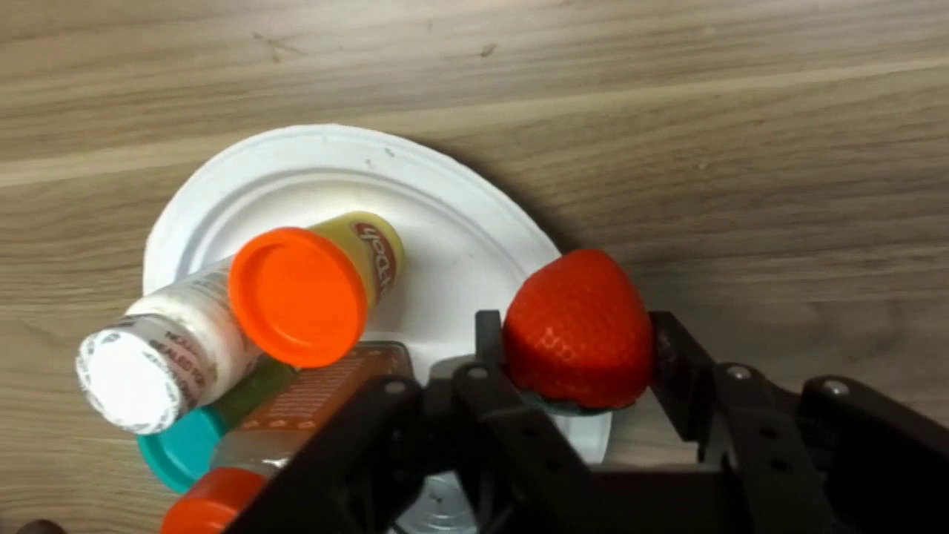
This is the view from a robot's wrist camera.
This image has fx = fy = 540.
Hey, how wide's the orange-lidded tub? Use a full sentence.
To grasp the orange-lidded tub, the gripper must open about 6.1 cm.
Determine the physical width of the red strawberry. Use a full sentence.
The estimated width of the red strawberry is 4.2 cm.
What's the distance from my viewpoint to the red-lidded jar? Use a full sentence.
In camera coordinates, the red-lidded jar has a depth of 20.6 cm.
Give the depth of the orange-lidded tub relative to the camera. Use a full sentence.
The scene depth at the orange-lidded tub is 19.1 cm.
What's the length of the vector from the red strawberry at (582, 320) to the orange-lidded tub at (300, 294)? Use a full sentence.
A straight line from the red strawberry to the orange-lidded tub would be 10.1 cm long.
